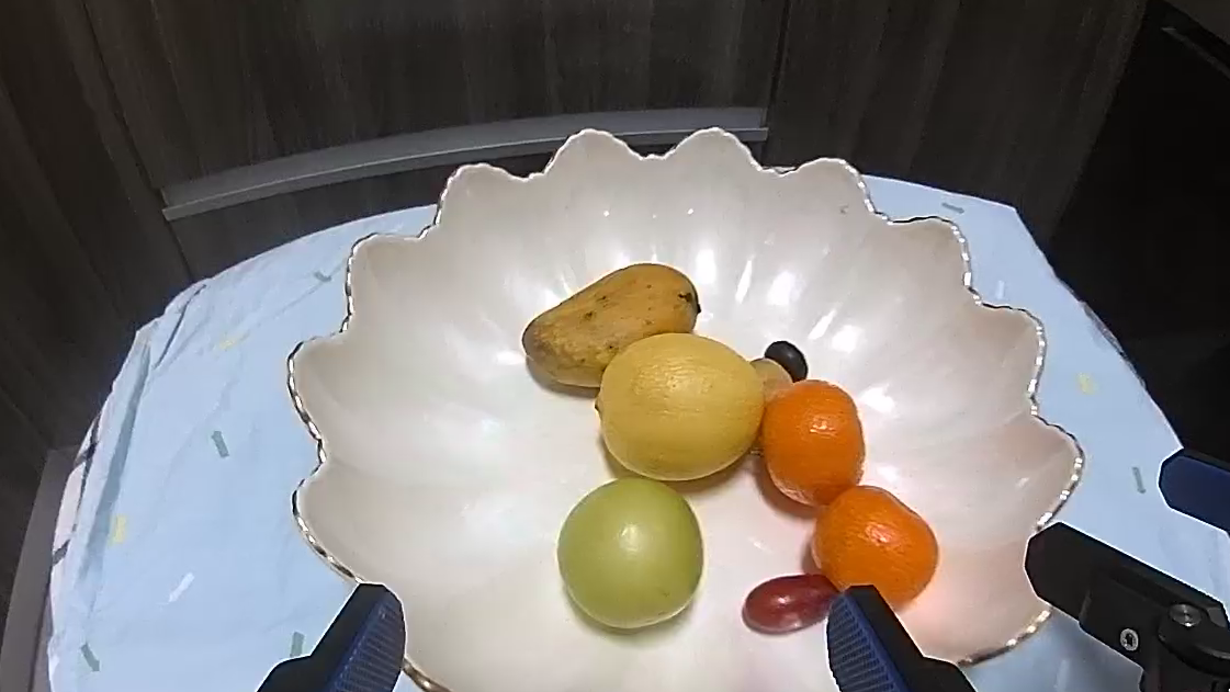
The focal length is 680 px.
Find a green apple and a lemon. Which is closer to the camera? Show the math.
Green apple: at (630, 555), depth ≈ 20.1 cm
Lemon: at (679, 407), depth ≈ 22.8 cm
Comparison: 20.1 < 22.8
Closer: green apple
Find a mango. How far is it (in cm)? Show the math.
Pixel: (608, 325)
Endpoints: (533, 373), (688, 278)
Apparent size = √((688 - 533)² + (373 - 278)²) = 182 px
Real size ≈ 7.6 cm
Depth = focal length × real size / apparent size = 680 × 7.6 / 182 = 28.4 cm
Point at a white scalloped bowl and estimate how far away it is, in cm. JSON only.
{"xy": [449, 462], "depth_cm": 25.9}
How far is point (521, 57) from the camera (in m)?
0.493
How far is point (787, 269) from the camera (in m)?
0.312
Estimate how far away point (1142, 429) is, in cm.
27.7
